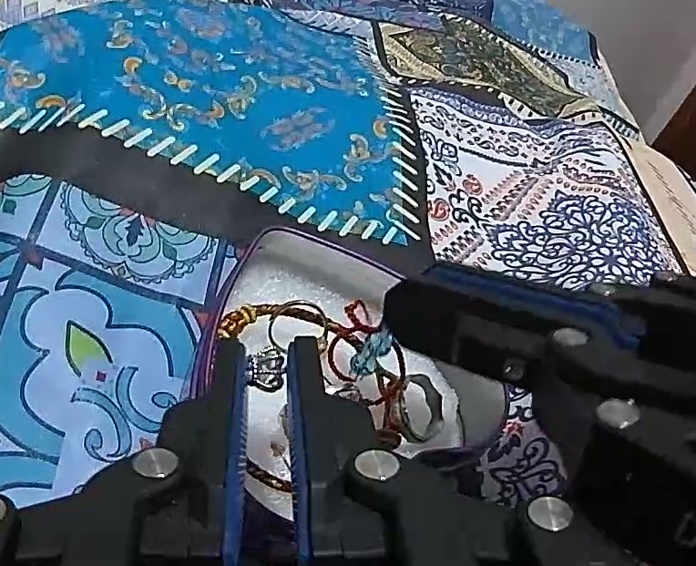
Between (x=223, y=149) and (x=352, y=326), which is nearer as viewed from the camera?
(x=352, y=326)

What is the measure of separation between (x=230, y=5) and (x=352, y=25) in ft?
0.44

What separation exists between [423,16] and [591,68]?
1.202 feet

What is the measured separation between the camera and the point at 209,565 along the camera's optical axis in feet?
0.22

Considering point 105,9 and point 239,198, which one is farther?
point 105,9

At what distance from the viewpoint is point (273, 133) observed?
264mm

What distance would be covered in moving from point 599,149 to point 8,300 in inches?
13.33

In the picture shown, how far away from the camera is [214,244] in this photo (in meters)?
0.20

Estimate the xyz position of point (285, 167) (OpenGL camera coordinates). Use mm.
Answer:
(-29, 54, -255)

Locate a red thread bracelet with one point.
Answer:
(362, 321)

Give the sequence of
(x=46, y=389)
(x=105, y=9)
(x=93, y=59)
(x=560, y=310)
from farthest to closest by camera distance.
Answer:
(x=105, y=9) > (x=93, y=59) > (x=46, y=389) > (x=560, y=310)

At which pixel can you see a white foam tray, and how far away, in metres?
(316,266), 0.187 metres

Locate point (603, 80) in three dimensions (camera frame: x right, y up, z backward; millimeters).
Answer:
(378, 276, -711)

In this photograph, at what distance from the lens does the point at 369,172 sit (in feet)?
0.90

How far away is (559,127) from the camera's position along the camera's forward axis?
1.203ft

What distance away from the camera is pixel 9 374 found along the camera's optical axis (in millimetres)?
143

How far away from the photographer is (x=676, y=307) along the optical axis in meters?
0.12

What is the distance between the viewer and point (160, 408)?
6.45 inches

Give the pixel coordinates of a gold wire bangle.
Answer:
(274, 316)

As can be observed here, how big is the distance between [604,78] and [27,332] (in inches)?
31.52
